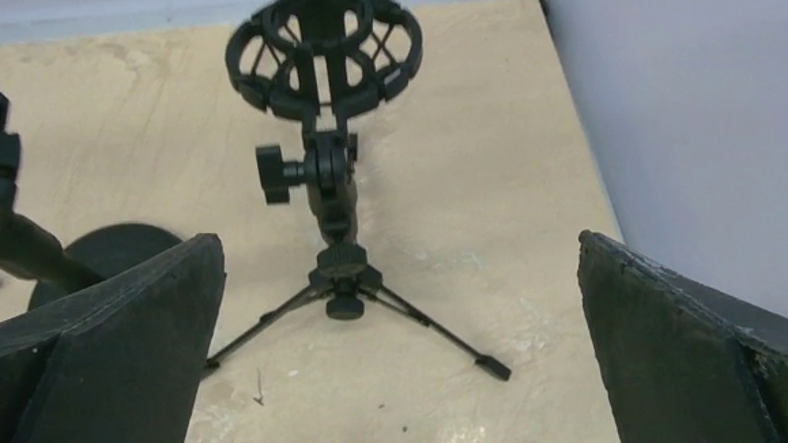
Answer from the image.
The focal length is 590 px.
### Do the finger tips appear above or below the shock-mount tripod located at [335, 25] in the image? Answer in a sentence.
In the image, the finger tips are below the shock-mount tripod located at [335, 25].

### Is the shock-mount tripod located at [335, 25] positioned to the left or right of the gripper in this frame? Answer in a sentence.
With respect to the fingers, the shock-mount tripod located at [335, 25] is located on the left.

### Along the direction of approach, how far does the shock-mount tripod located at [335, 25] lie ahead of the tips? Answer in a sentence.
To be level with the shock-mount tripod located at [335, 25], the gripper must still advance 0.155 m.

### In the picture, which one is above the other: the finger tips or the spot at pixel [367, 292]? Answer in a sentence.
The finger tips appear above the spot at pixel [367, 292] in the picture.

